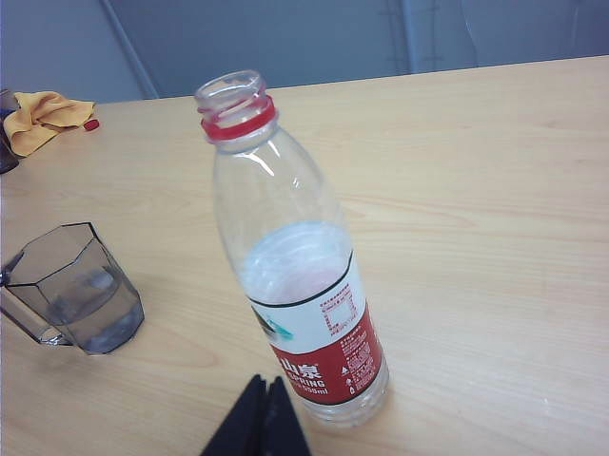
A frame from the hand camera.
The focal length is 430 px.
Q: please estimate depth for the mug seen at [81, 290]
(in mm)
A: 353 mm
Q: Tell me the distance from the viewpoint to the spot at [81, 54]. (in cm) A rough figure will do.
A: 222 cm
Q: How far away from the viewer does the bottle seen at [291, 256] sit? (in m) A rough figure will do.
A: 0.20 m
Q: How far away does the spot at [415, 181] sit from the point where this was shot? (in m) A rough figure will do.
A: 0.48 m
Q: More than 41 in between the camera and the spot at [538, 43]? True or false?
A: True
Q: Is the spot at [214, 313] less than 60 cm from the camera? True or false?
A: True
